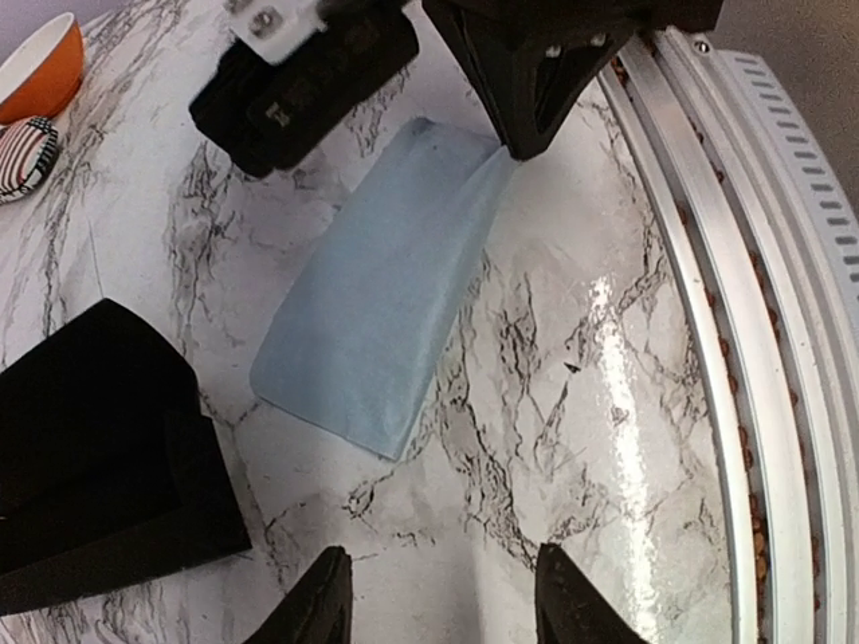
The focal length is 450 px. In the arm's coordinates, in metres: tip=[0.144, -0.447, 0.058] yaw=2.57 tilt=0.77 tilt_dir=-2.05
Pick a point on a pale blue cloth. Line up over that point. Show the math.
Pale blue cloth: pixel (383, 295)
Going straight down, the gripper lands at: (456, 540)
Error right in the picture ~ -0.026 m
Error up in the picture ~ 0.089 m
Picture right, in the arm's axes = (cos(yaw), sin(yaw)) = (cos(2.57), sin(2.57)) = (-0.841, 0.541)
Picture up, in the arm's axes = (-sin(yaw), cos(yaw)) = (-0.541, -0.841)
Move = error right * picture right + error up * picture up = -0.026 * (-0.841, 0.541) + 0.089 * (-0.541, -0.841) = (-0.026, -0.089) m
Target = tip + move = (0.144, -0.447) + (-0.026, -0.089) = (0.118, -0.536) m
Distance to move = sqrt((-0.026)**2 + (-0.089)**2) = 0.093 m
Lined up to begin with (within 0.02 m)? 0.093 >= 0.02, so no
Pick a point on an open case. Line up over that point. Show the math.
Open case: pixel (94, 443)
Going straight down, the gripper lands at: (456, 540)
Error right in the picture ~ -0.148 m
Error up in the picture ~ 0.026 m
Picture right, in the arm's axes = (cos(yaw), sin(yaw)) = (cos(2.57), sin(2.57)) = (-0.841, 0.541)
Picture up, in the arm's axes = (-sin(yaw), cos(yaw)) = (-0.541, -0.841)
Move = error right * picture right + error up * picture up = -0.148 * (-0.841, 0.541) + 0.026 * (-0.541, -0.841) = (0.110, -0.102) m
Target = tip + move = (0.144, -0.447) + (0.110, -0.102) = (0.254, -0.549) m
Distance to move = sqrt(0.110**2 + (-0.102)**2) = 0.150 m
Lined up to begin with (within 0.02 m)? 0.150 >= 0.02, so no
